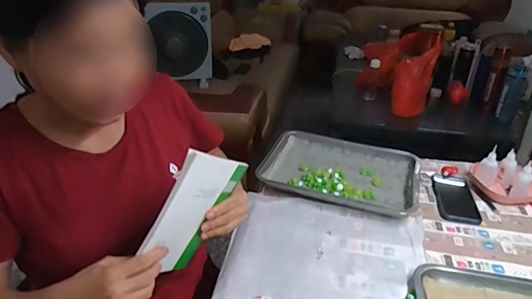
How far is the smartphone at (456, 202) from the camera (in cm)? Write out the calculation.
Edges: (433, 175), (479, 224)
Real span across the line of sight ≈ 14.9 cm
Span in pixels = √((479 − 433)² + (224 − 175)²) = 67 px
Focal length ≈ 410 px
Depth = focal length × real span ÷ span in pixels = 410 × 14.9 ÷ 67 = 91.2 cm
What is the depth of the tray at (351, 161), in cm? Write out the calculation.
Edges: (259, 165), (418, 201)
Real span across the line of sight ≈ 39.1 cm
Span in pixels = √((418 − 259)² + (201 − 165)²) = 163 px
Depth = focal length × real span ÷ span in pixels = 410 × 39.1 ÷ 163 = 98.3 cm
